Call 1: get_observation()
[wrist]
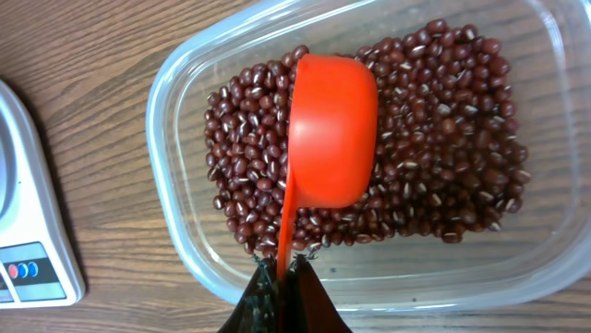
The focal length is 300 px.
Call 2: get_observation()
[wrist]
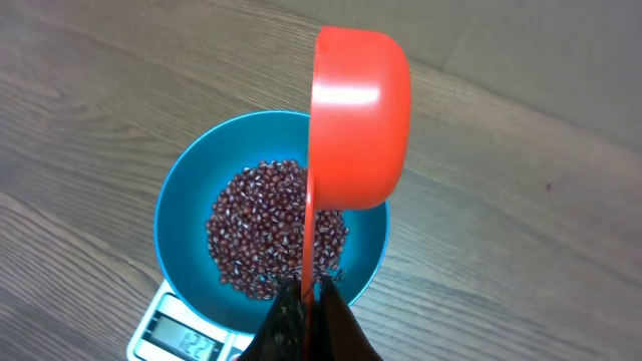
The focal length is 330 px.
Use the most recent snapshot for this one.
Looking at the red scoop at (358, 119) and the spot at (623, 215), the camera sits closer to the red scoop at (358, 119).
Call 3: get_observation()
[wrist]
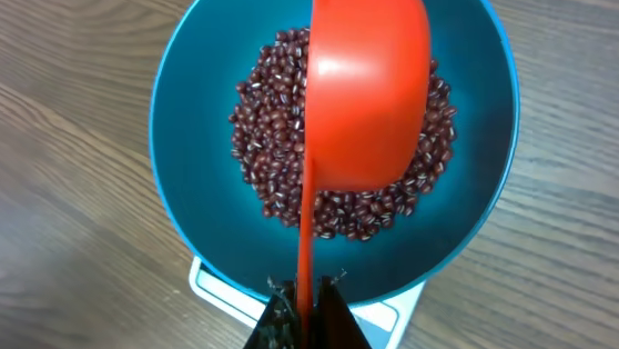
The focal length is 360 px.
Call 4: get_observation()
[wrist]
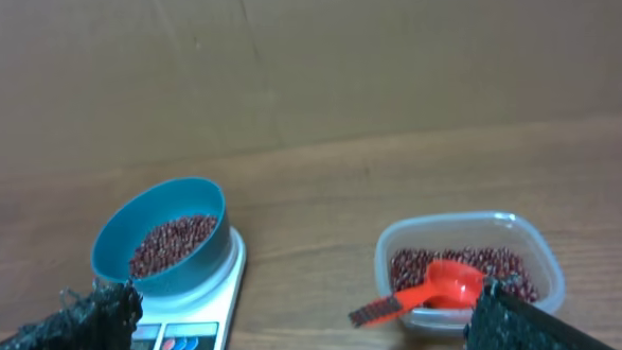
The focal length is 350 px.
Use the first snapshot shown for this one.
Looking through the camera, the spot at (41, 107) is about 25 cm away.
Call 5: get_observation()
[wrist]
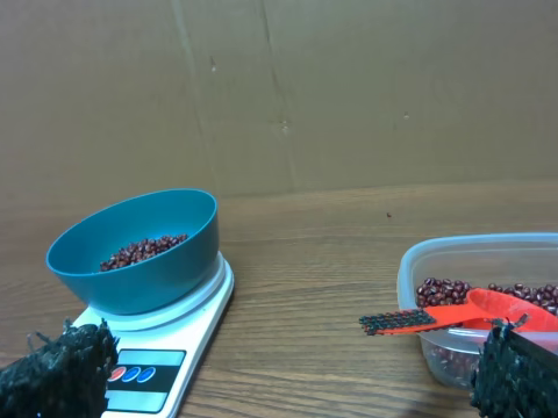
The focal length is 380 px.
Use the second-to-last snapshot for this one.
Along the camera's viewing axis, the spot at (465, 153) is 56 cm out.
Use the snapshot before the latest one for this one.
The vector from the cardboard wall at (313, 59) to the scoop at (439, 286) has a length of 41 cm.
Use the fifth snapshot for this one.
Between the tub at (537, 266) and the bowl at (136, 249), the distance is 40 cm.
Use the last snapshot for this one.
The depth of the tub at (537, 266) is 30 cm.
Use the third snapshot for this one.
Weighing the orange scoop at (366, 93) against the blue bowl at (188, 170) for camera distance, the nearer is the orange scoop.
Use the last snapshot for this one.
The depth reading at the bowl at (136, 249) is 44 cm.
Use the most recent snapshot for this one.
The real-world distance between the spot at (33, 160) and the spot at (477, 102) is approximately 81 cm.
